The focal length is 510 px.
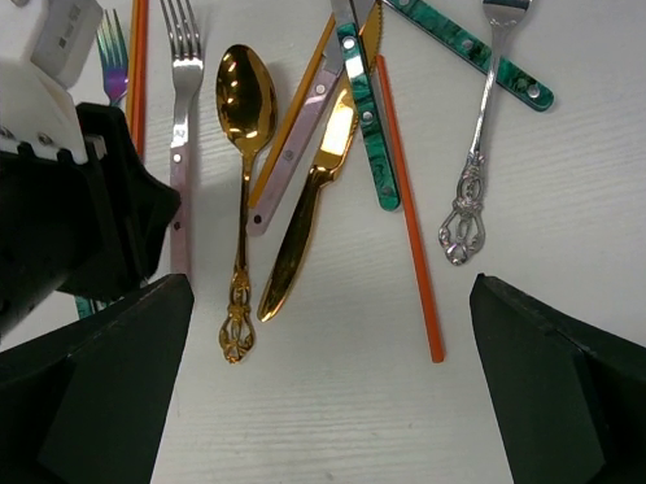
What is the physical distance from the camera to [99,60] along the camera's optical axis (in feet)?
1.208

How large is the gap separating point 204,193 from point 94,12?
0.524 ft

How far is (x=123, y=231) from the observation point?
250 millimetres

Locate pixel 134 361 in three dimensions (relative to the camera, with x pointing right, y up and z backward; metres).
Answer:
(-0.040, -0.025, -0.110)

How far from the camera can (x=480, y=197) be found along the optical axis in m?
0.290

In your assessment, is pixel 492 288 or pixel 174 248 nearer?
pixel 492 288

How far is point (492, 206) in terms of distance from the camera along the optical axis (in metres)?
0.290

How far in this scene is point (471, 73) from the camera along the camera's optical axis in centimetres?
28.9

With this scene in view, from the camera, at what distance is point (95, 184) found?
0.722ft

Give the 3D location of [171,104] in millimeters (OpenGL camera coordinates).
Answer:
(-105, 96, -351)

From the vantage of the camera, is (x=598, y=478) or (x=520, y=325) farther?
(x=520, y=325)

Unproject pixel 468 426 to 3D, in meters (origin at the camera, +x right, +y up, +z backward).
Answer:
(0.085, -0.106, -0.300)

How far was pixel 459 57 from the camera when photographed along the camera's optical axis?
291mm

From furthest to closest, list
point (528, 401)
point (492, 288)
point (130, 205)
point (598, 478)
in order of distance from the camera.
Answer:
point (130, 205) → point (492, 288) → point (528, 401) → point (598, 478)

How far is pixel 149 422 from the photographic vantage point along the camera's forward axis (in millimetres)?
120

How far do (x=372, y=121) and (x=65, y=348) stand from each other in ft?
0.784

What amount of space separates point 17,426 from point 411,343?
25.7 cm

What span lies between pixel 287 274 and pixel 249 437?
113 mm

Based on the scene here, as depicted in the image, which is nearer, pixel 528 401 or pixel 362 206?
pixel 528 401

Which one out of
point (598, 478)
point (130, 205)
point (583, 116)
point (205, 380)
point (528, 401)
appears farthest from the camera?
point (205, 380)

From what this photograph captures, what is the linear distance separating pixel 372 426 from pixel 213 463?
0.383 ft

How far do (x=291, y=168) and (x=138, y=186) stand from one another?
0.093 meters

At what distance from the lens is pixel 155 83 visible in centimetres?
35.5
